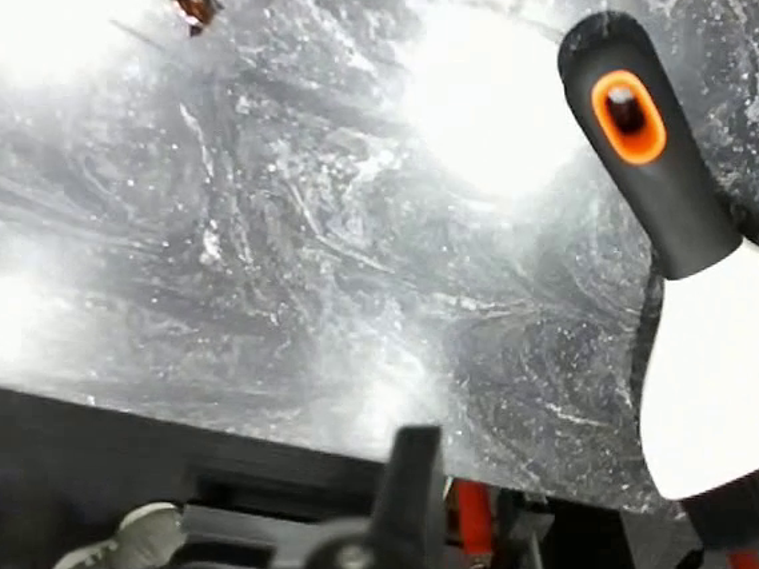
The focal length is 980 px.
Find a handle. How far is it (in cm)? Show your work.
Pixel: (622, 99)
Endpoints: (585, 19), (701, 269)
Apparent size = sqrt((701 - 585)**2 + (269 - 19)**2) = 276 px
Physical size ~ 11.5 cm
Distance = focal length * physical size / apparent size = 980 * 11.5 / 276 = 40.8 cm
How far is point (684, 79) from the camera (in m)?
0.39
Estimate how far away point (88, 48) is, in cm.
35.6
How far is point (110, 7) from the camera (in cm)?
34.9
